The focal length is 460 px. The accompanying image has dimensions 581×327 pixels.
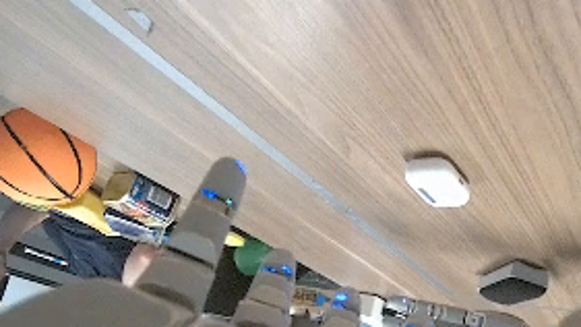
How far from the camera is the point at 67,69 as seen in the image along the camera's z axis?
473mm

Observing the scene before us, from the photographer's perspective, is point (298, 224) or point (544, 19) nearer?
point (544, 19)

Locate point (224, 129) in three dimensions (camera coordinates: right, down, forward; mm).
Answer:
(-54, -26, 469)

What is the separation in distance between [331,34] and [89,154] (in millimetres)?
488

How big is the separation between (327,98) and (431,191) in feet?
0.377

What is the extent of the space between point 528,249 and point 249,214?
15.59 inches

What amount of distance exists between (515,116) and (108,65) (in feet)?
1.059

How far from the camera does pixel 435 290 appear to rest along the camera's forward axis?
757mm

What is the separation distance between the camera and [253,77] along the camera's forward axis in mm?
371

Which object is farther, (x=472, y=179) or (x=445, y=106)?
(x=472, y=179)

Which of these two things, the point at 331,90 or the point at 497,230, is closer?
the point at 331,90

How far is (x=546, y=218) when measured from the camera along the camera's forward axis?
0.383m

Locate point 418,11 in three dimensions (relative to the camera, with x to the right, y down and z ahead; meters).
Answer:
(0.069, -0.074, 0.249)

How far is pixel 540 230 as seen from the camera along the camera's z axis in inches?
16.11

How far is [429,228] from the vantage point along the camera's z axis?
50.8 cm

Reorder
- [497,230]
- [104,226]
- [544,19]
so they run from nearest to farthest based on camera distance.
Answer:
[544,19] < [497,230] < [104,226]

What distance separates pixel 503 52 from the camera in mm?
244

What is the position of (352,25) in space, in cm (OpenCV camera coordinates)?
(3.8, -7.3, 28.1)

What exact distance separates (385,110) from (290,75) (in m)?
0.070

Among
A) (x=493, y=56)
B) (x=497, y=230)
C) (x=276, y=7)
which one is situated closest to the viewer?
(x=493, y=56)

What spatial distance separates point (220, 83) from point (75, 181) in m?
0.364

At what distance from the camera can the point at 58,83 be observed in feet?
1.666

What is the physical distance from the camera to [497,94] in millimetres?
273
